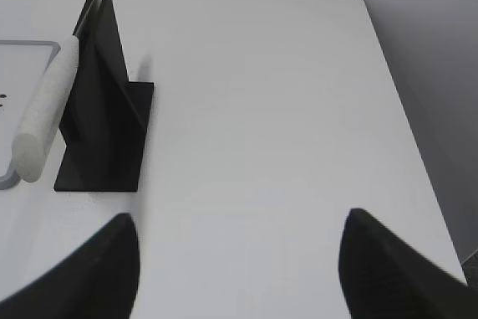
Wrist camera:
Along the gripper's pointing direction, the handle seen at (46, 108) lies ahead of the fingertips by 6.3 in.
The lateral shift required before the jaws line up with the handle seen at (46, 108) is 4.9 in to the left.
